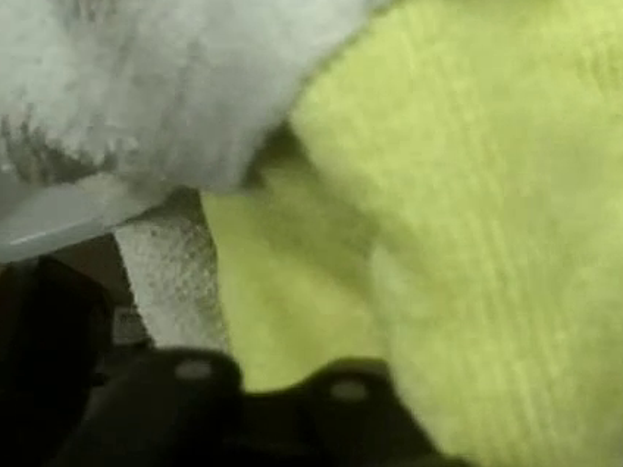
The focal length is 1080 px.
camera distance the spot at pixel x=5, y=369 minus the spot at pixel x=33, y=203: 371 millimetres
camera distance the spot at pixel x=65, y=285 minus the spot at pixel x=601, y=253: 866 millimetres
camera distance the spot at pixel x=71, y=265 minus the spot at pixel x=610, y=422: 889 millimetres
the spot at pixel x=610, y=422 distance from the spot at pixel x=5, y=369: 828 millimetres
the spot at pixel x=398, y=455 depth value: 111 millimetres
